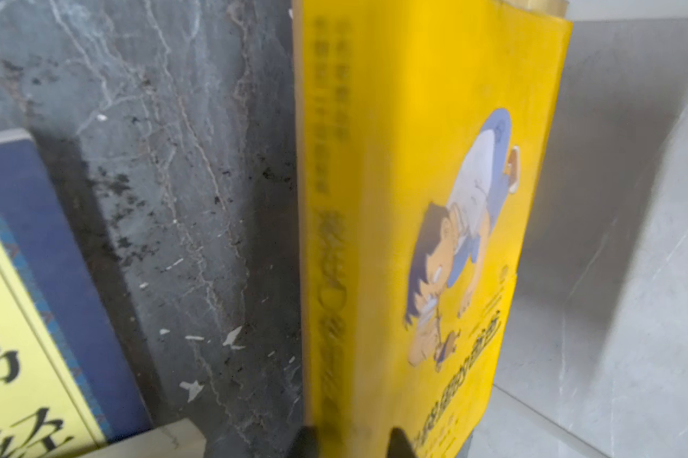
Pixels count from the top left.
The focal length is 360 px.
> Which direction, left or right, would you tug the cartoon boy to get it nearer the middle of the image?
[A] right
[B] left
[B] left
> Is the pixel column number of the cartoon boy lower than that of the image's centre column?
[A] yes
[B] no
[B] no
